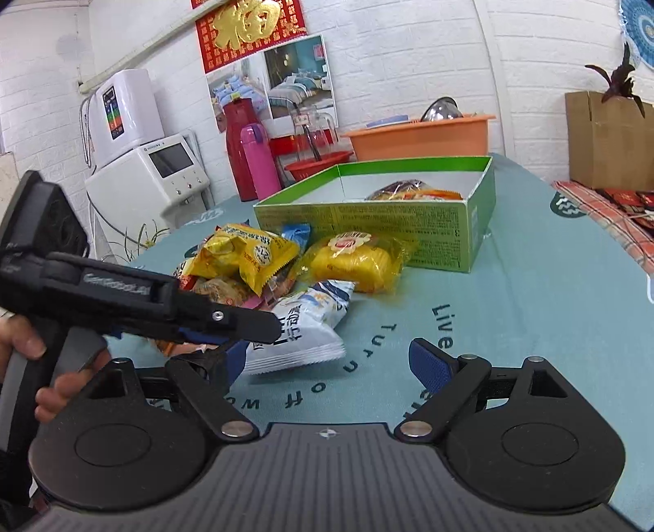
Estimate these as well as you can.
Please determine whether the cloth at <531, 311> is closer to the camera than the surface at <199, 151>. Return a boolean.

True

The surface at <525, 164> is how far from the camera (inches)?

Somewhere near 27.2 inches.

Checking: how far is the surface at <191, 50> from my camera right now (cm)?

Depth: 75.6 centimeters.

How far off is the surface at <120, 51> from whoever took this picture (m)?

Roughly 0.783 meters.

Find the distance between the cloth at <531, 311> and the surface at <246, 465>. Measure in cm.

They're about 22.3 centimeters apart.

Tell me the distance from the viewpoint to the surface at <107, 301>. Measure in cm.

It's roughly 10.3 centimeters from the lens.

